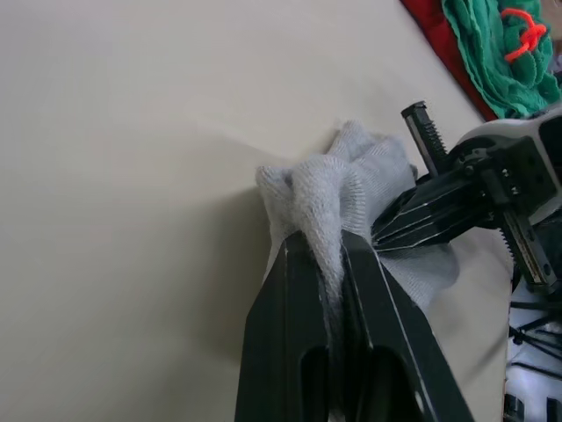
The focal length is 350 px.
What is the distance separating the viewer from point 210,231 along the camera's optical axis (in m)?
0.12

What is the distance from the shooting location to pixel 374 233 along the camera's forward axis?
0.14 meters

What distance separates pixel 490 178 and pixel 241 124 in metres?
0.12

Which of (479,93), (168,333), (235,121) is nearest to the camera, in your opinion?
(168,333)

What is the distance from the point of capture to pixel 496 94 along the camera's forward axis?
0.34 meters

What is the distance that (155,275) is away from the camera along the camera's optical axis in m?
0.10

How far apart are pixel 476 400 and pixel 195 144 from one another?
18.9cm

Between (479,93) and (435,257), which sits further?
(479,93)

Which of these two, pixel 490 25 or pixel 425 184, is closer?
pixel 425 184

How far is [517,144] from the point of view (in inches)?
6.27

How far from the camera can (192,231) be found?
11.3 centimetres

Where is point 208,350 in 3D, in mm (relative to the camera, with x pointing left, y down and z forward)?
(21, 42, 103)

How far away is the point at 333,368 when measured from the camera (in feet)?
0.21

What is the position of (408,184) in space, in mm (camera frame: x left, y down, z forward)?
(-62, -12, 165)

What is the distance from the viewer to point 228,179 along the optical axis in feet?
0.42

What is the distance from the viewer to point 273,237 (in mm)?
105

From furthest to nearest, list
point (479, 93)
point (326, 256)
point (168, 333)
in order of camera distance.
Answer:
point (479, 93), point (168, 333), point (326, 256)

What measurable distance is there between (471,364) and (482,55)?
292 mm

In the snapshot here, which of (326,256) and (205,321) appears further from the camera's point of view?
(205,321)

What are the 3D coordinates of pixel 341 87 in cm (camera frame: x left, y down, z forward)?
(-3.4, -6.8, 19.1)
